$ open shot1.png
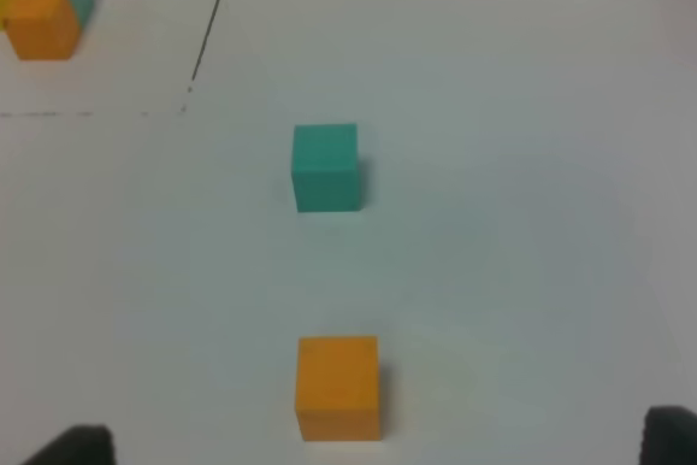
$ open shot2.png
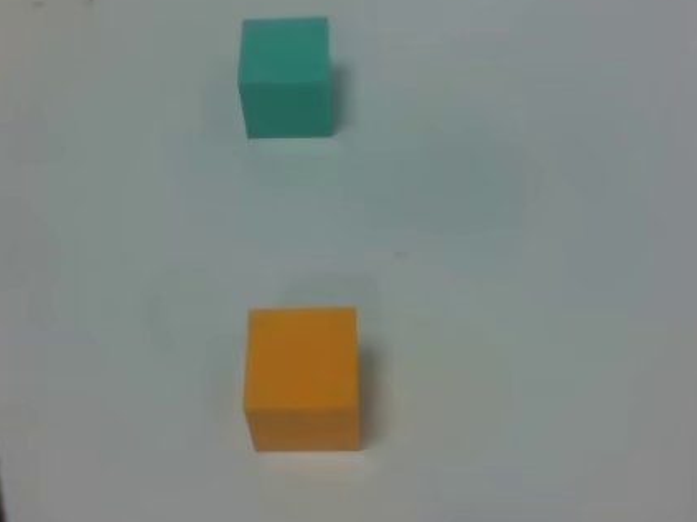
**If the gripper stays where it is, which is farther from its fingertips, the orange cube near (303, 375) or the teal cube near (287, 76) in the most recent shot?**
teal cube

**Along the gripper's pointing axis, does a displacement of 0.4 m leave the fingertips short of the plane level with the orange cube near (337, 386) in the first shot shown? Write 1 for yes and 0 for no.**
0

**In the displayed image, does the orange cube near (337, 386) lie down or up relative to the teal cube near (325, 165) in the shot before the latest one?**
down

